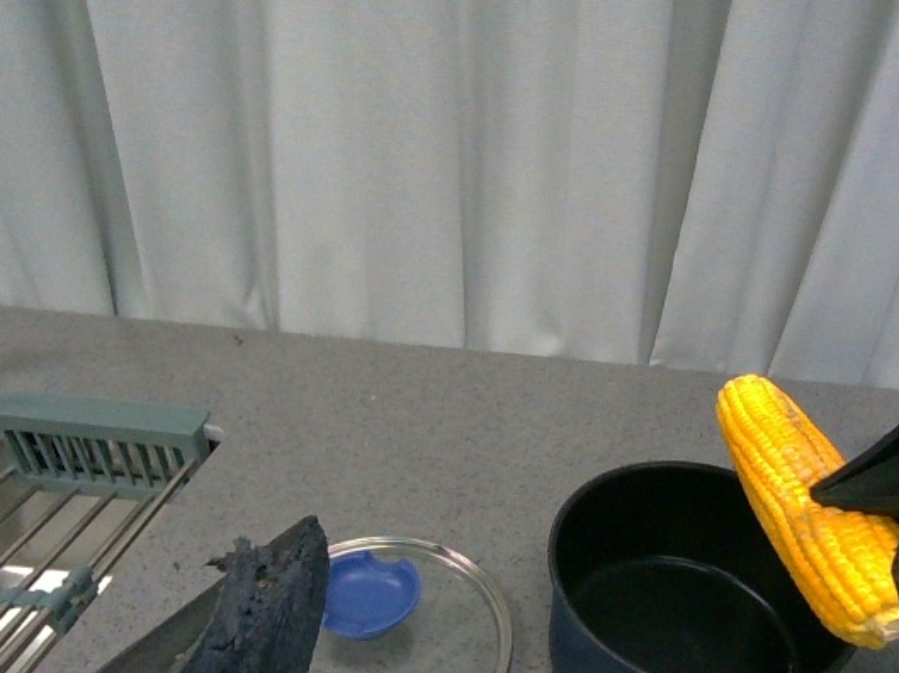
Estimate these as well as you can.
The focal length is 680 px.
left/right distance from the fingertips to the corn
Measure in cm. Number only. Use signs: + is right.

11.1

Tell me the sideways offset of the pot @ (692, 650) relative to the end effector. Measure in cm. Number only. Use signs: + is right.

8.1

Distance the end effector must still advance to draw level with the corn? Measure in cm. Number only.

13.5

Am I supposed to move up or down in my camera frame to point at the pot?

down

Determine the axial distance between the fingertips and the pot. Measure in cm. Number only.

20.8

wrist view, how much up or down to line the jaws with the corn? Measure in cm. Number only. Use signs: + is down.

12.0

